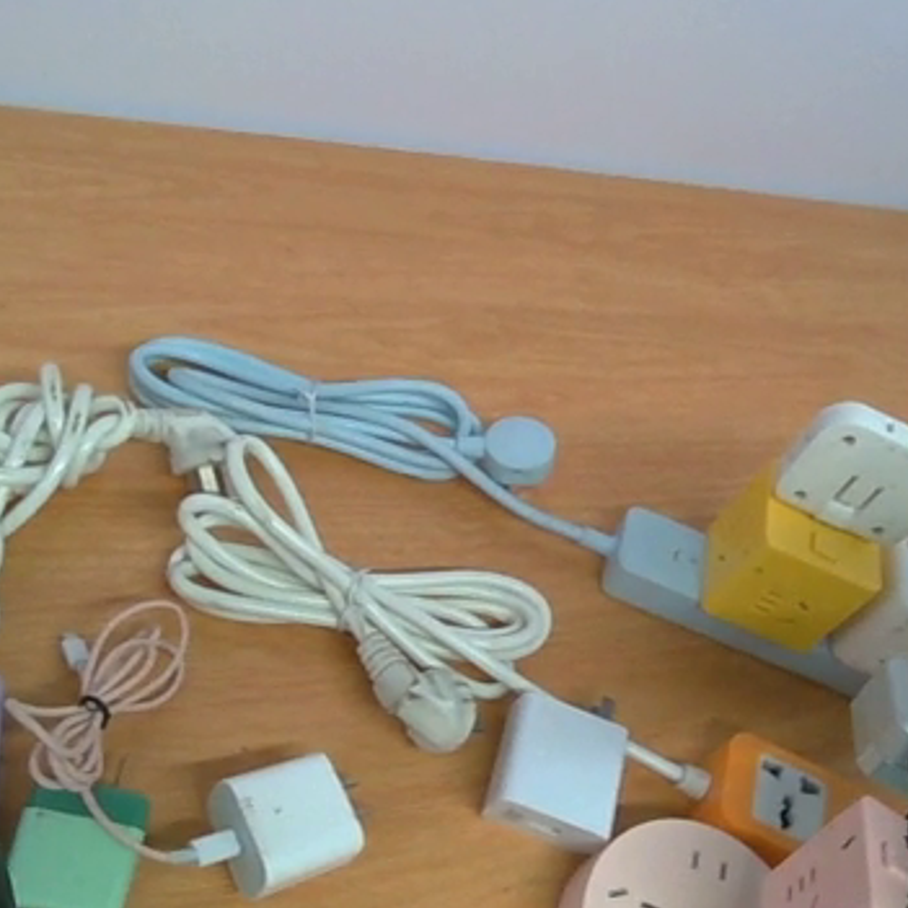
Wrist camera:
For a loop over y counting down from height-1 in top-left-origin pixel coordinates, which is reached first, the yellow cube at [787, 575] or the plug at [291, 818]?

The plug.

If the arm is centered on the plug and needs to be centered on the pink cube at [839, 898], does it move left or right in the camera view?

Right.

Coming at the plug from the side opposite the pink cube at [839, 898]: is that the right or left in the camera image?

Left.

